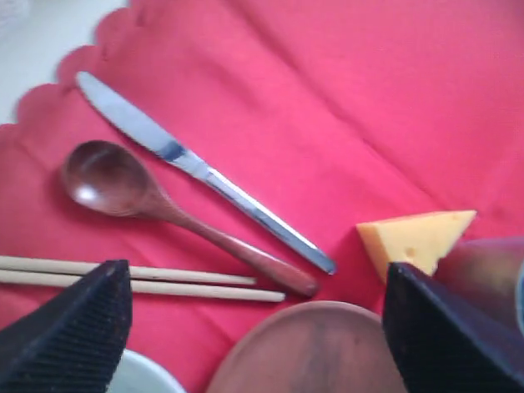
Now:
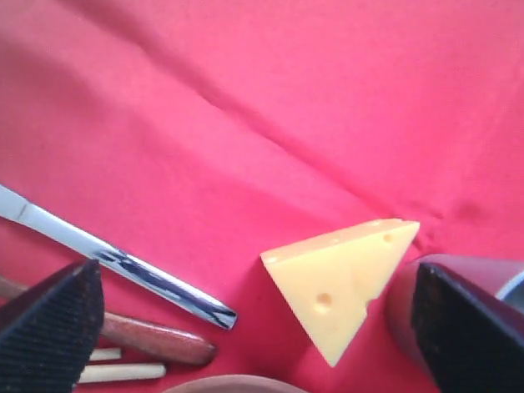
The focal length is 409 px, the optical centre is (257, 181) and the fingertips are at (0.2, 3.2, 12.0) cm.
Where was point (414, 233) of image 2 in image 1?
[471, 216]
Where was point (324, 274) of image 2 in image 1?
[411, 236]
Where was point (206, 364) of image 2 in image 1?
[312, 296]
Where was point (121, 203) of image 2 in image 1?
[265, 173]
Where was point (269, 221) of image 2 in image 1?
[363, 203]
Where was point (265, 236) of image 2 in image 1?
[360, 213]
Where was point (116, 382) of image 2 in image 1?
[249, 301]
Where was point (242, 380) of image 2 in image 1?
[341, 305]
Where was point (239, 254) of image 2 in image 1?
[341, 223]
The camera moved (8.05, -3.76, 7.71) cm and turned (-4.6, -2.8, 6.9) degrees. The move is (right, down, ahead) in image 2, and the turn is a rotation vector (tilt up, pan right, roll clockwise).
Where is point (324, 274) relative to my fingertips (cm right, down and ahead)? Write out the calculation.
Match in image 1: (411, 236)
Lens distortion: small
Without the rotation = (411, 236) rotated by (4.6, 2.8, -6.9) degrees = (437, 183)
Parallax in x = 437 - 324 = 113 px
Pixels from centre = 437 - 257 = 180 px
Depth = (focal length * move right - pixels from centre * move ahead) / parallax = (409 * 8.05 - 180 * 7.71) / 113 = (3292.45 - 1387.8) / 113 = 1904.65 / 113 = 16.9 cm
Right of the camera = (x - centre x) * depth / focal length = (324 - 257) * 16.9 / 409 = 2.8 cm
Down from the camera = (y - centre y) * depth / focal length = (274 - 181) * 16.9 / 409 = 3.8 cm
From the fingertips = (right, down, depth) - fingertips = (2.8, 3.8, 16.9) - (0.2, 3.2, 12.0) = (2.6, 0.6, 4.9) cm
Is that point where the fingertips would close? no
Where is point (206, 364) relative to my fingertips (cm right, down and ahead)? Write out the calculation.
Match in image 1: (312, 296)
Lens distortion: small
Without the rotation = (312, 296) rotated by (4.6, 2.8, -6.9) degrees = (343, 254)
Parallax in x = 343 - 206 = 137 px
Pixels from centre = 343 - 257 = 86 px
Depth = (focal length * move right - pixels from centre * move ahead) / parallax = (409 * 8.05 - 86 * 7.71) / 137 = (3292.45 - 663.06) / 137 = 2629.39 / 137 = 19.2 cm
Right of the camera = (x - centre x) * depth / focal length = (206 - 257) * 19.2 / 409 = -2.4 cm
Down from the camera = (y - centre y) * depth / focal length = (364 - 181) * 19.2 / 409 = 8.6 cm
From the fingertips = (right, down, depth) - fingertips = (-2.4, 8.6, 19.2) - (0.2, 3.2, 12.0) = (-2.6, 5.4, 7.2) cm
Is that point where the fingertips would close? no
